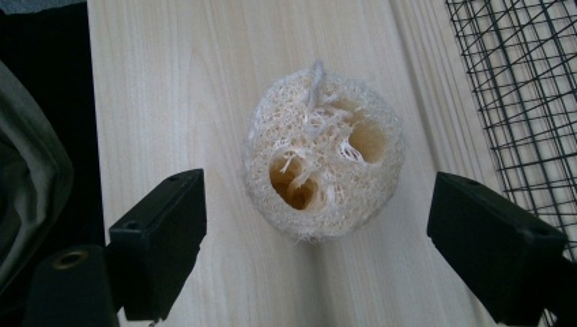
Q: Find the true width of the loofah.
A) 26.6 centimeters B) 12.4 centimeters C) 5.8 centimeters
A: C
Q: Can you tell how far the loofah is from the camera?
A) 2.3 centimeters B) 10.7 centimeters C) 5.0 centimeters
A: B
